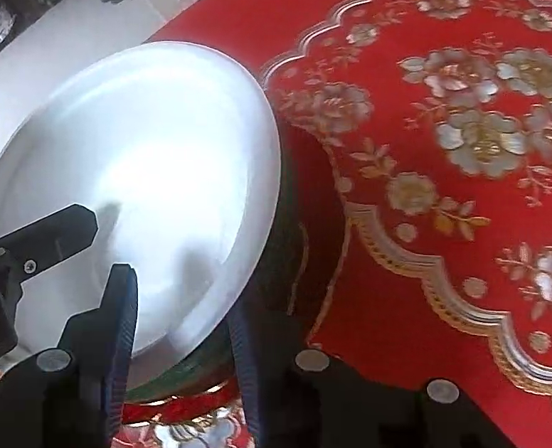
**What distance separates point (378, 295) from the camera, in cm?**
approximately 23.0 cm

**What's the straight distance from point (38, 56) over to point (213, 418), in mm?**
approximately 2717 mm

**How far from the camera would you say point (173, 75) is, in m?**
approximately 0.149 m

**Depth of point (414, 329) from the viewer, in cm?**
approximately 21.5 cm

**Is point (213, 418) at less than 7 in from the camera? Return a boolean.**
false

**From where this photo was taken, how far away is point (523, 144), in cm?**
approximately 24.2 cm

